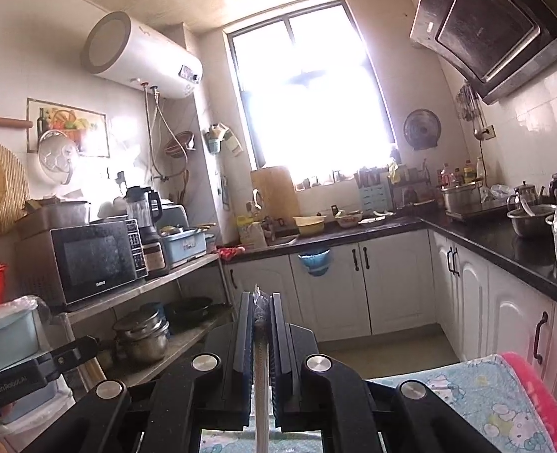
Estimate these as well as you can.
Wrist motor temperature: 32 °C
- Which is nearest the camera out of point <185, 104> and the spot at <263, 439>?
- The spot at <263, 439>, it seems.
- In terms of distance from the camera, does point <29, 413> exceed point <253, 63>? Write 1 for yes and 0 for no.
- 0
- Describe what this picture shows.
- A black gripper points into a kitchen with white cabinets, a dark countertop, a bright window and shelves of appliances and pots.
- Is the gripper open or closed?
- The gripper is mostly closed, with just a narrow gap between its black fingers.
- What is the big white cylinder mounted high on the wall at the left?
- It is a water heater.
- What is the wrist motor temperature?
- 32 °C
